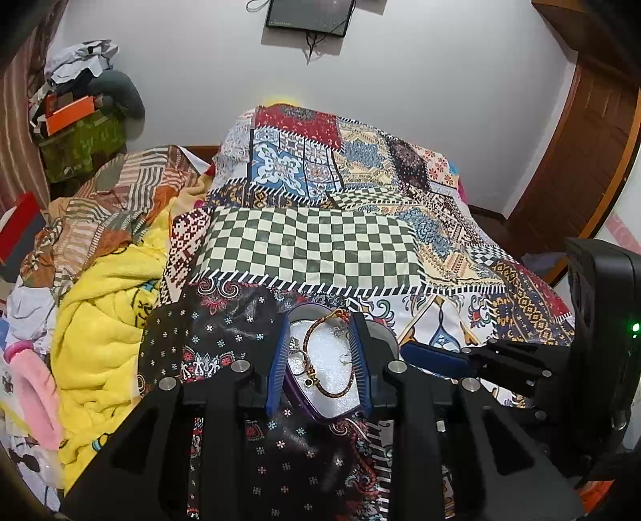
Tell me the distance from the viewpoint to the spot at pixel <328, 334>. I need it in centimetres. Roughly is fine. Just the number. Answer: 19
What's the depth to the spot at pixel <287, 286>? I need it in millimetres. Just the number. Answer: 244
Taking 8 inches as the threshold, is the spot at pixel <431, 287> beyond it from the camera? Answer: Yes.
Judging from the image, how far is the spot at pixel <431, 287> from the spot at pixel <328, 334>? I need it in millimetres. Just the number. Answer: 140
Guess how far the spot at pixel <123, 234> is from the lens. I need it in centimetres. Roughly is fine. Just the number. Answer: 45
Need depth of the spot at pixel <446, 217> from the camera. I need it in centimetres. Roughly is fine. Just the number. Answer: 61
